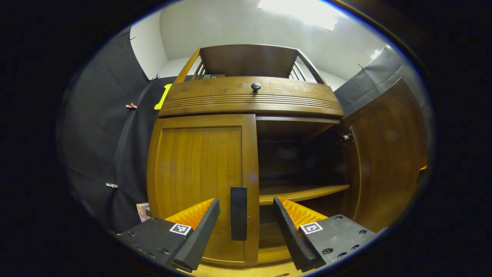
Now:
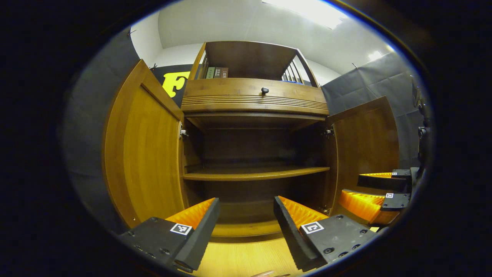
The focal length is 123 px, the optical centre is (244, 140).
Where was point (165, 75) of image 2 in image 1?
[166, 86]
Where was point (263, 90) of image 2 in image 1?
[254, 87]
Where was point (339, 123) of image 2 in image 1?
[358, 123]
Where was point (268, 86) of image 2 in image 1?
[261, 83]
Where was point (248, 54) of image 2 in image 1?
[247, 60]
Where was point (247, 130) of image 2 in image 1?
hidden
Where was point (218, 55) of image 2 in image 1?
[216, 61]
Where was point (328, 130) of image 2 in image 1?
[345, 136]
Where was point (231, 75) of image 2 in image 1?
hidden
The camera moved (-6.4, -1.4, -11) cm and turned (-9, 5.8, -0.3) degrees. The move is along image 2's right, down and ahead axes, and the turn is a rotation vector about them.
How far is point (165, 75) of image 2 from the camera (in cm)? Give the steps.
Match in image 1: (166, 86)
Lens distortion: too large to triangulate
Depth ≈ 78.5 cm
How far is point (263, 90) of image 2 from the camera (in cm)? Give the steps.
Match in image 1: (254, 87)
Lens distortion: too large to triangulate
Depth ≈ 38.2 cm
